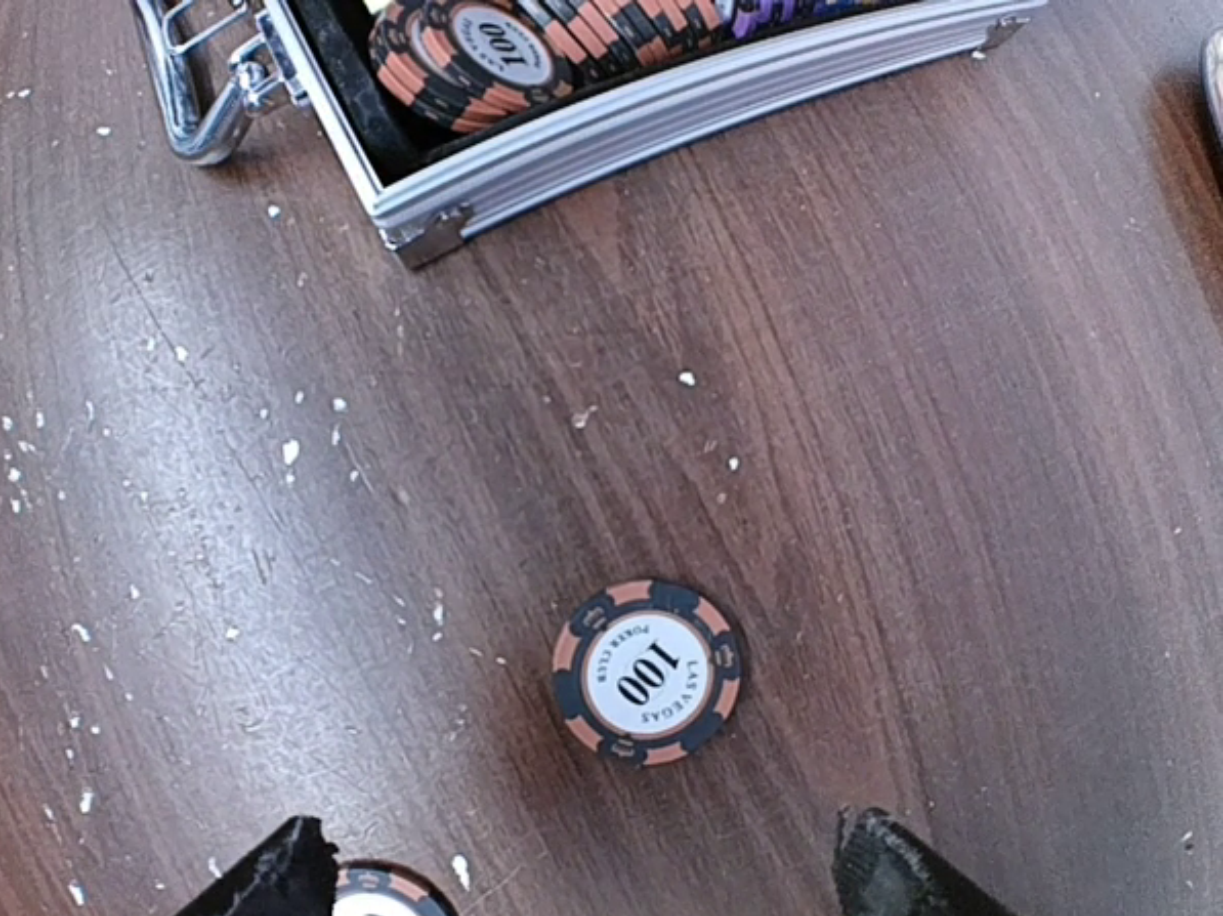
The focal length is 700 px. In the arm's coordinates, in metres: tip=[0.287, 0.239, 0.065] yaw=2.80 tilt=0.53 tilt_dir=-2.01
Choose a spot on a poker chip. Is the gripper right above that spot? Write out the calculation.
Poker chip: at (646, 654)
Where the gripper would land: (573, 761)
Offset right in the image ~ 0.016 m
Offset up in the image ~ 0.025 m
Image right, in the arm's axes = (cos(yaw), sin(yaw)) = (cos(2.80), sin(2.80)) = (-0.942, 0.335)
Image up, in the arm's axes = (-sin(yaw), cos(yaw)) = (-0.335, -0.942)
Move = offset right * image right + offset up * image up = 0.016 * (-0.942, 0.335) + 0.025 * (-0.335, -0.942) = (-0.023, -0.018) m
Goal = tip + move = (0.287, 0.239) + (-0.023, -0.018) = (0.264, 0.221) m
Length of the move = sqrt((-0.023)**2 + (-0.018)**2) = 0.029 m
Lined up (within 0.02 m)? 0.029 >= 0.02, so no
